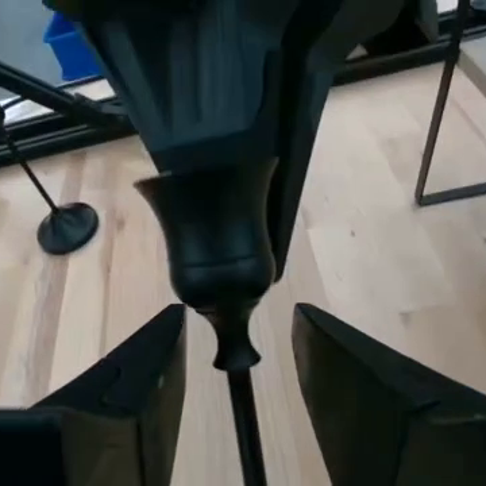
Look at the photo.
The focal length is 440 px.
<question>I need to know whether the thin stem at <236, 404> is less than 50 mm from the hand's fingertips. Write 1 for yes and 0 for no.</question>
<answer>1</answer>
